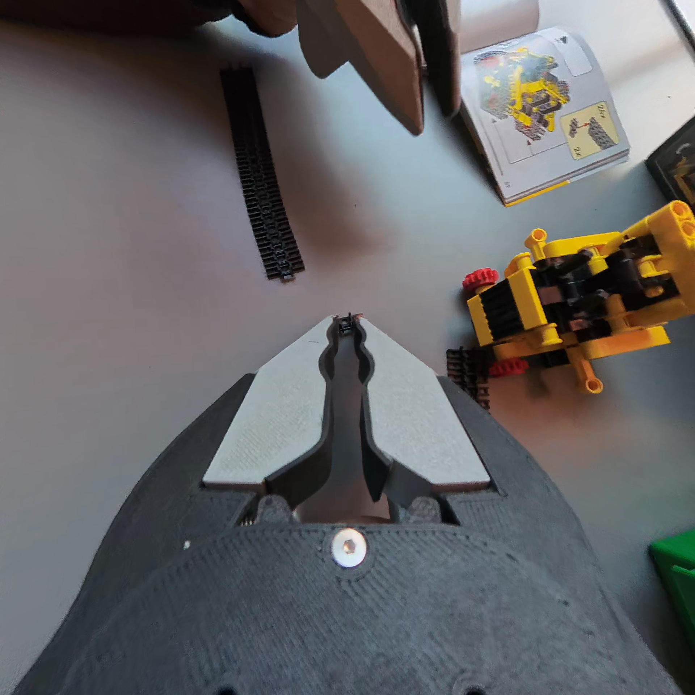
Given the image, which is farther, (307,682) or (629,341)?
(629,341)

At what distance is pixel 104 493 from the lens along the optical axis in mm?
131

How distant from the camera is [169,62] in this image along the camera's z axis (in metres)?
0.188

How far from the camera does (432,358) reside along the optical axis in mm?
156

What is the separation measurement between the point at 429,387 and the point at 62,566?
0.170 metres

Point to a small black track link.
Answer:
(346, 324)

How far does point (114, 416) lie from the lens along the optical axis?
0.139m

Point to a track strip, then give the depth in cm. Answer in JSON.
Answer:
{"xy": [263, 176], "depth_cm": 17.4}

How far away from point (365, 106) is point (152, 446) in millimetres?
236

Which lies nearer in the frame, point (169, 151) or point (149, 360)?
point (149, 360)

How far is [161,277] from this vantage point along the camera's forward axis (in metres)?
0.156

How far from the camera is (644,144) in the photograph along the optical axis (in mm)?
200

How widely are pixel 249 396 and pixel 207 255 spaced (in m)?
0.110

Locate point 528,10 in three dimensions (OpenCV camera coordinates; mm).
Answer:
(128, -239, 206)

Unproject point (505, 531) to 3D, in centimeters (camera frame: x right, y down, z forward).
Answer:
(3.0, 3.5, 5.6)

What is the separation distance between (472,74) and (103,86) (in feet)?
0.753

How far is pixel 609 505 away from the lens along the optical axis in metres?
0.144

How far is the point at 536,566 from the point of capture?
0.168 ft

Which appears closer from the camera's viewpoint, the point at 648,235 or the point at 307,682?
the point at 307,682
